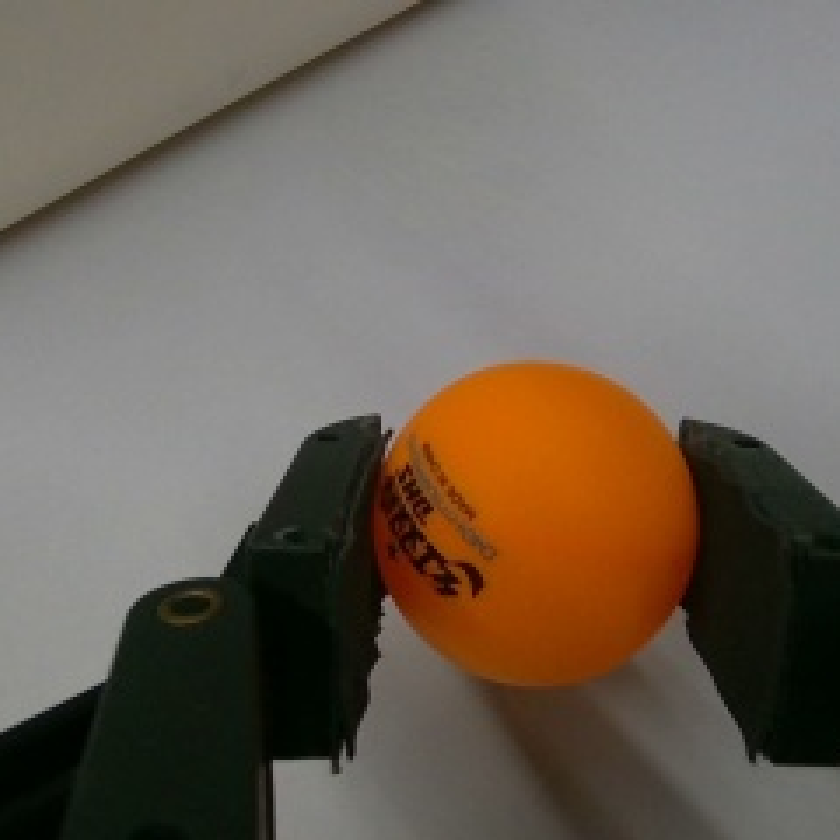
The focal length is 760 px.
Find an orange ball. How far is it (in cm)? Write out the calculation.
Pixel: (533, 519)
Edges: (422, 410), (650, 638)
Apparent span = √((650 − 422)² + (638 − 410)²) = 322 px
Physical span ≈ 3.1 cm
Depth = focal length × physical span / apparent span = 760 × 3.1 / 322 = 7.3 cm
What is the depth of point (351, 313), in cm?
16.8
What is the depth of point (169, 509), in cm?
14.6
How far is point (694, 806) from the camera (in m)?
0.113
